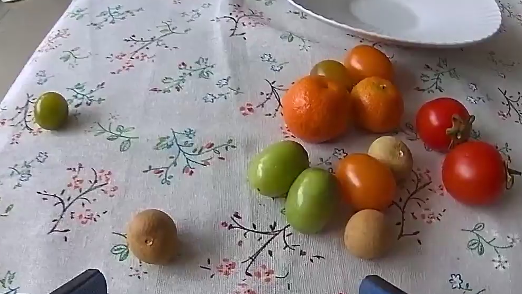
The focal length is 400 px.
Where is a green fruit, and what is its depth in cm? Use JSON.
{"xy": [272, 170], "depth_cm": 21.0}
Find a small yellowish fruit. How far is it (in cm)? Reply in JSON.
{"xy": [387, 148], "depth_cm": 21.2}
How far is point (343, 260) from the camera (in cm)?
19.6
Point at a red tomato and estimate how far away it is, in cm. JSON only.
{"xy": [443, 122], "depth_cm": 21.4}
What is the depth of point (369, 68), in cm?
25.4
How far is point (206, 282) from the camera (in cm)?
19.4
